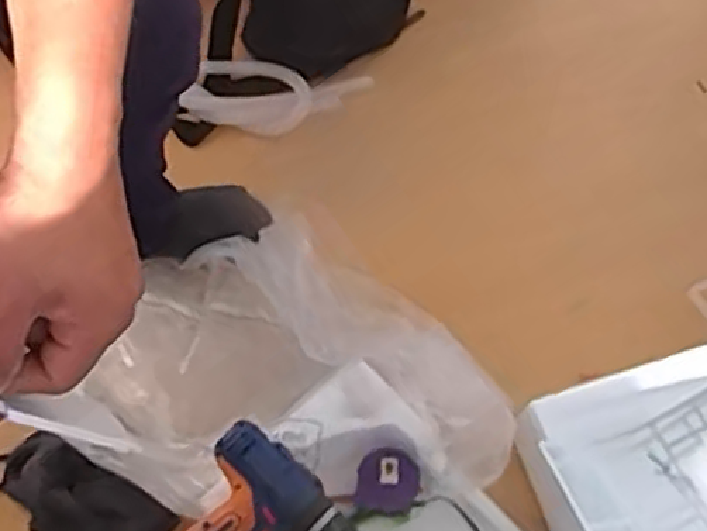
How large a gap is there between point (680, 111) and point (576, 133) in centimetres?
14.4

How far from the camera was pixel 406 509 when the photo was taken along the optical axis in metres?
1.012

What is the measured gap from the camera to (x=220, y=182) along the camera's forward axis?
1.181 m

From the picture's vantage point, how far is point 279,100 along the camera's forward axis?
4.021 feet

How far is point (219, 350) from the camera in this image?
1074 millimetres

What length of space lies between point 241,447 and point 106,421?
192 mm

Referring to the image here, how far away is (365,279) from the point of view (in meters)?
1.107

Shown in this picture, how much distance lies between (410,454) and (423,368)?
95 millimetres

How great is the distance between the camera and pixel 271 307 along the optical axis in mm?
1104

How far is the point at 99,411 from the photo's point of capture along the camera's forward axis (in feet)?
3.311

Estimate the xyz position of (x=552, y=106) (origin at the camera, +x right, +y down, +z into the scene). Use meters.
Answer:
(0.271, -0.219, 1.280)

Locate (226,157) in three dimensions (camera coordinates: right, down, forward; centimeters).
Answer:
(-16.9, -14.2, 119.0)

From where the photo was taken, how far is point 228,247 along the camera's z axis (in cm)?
110.5

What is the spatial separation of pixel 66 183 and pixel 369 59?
913 mm

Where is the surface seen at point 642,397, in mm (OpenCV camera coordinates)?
(308, 142, 1006)

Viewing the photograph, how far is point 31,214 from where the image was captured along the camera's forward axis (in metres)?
0.396

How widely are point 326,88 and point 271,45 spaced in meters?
0.093

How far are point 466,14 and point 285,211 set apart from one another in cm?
41.3
